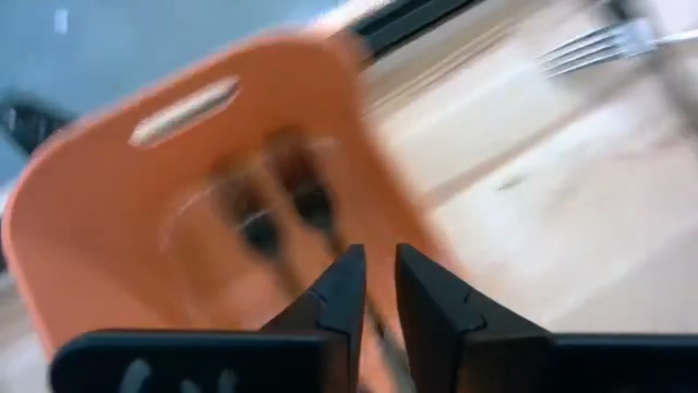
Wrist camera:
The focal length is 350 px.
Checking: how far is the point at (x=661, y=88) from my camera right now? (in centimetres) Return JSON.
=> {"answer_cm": 22.3}
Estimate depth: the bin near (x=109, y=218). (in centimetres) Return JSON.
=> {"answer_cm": 15.9}
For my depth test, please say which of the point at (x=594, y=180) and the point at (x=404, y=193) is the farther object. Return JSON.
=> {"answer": "point at (x=594, y=180)"}
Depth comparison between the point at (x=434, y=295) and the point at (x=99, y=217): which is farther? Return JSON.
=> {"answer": "point at (x=99, y=217)"}
